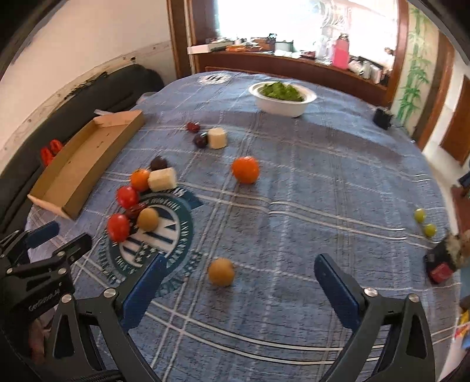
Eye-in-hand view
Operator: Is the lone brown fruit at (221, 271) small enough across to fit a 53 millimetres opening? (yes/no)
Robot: Yes
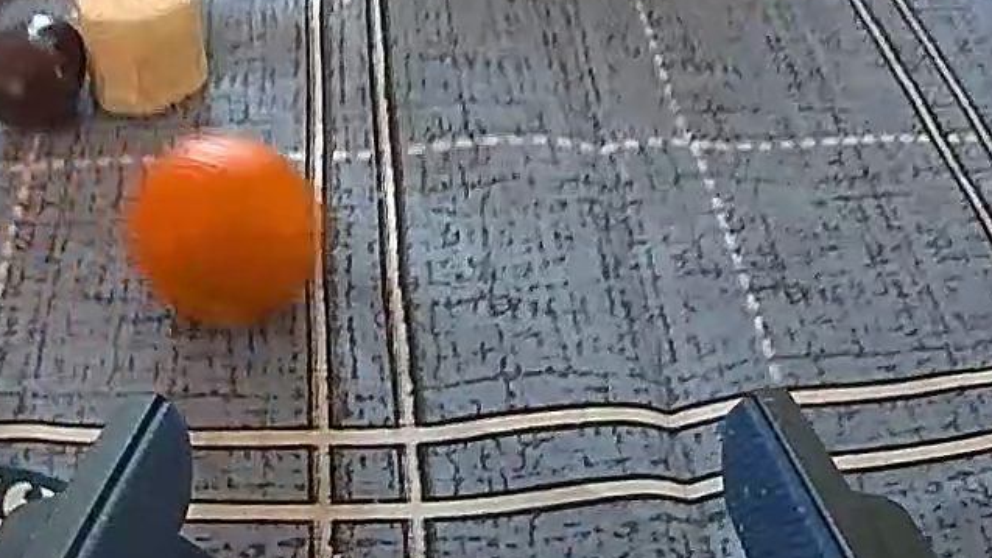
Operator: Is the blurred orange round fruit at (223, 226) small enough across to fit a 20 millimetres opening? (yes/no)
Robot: No
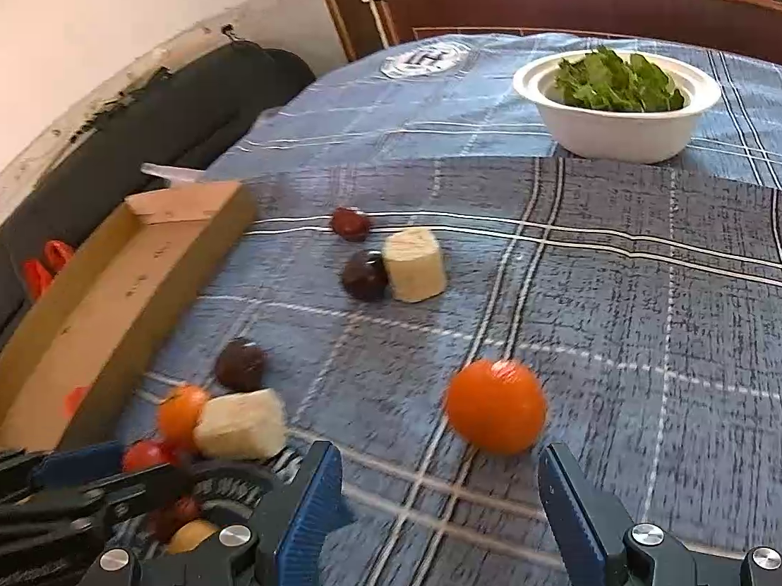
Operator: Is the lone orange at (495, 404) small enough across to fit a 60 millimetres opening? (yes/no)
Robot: Yes
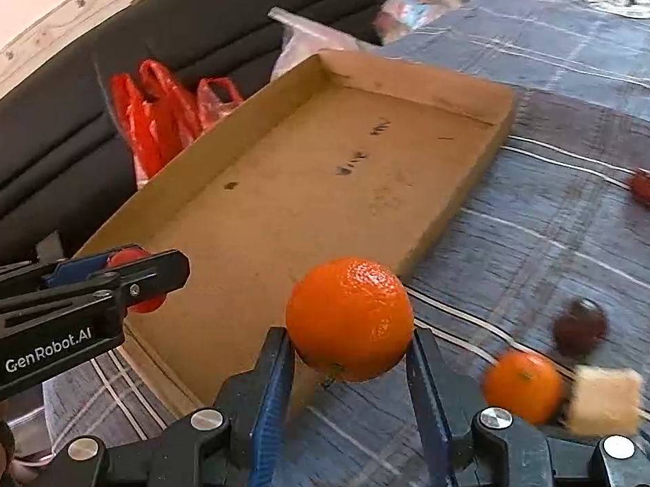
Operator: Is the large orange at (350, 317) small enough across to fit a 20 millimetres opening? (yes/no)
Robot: No
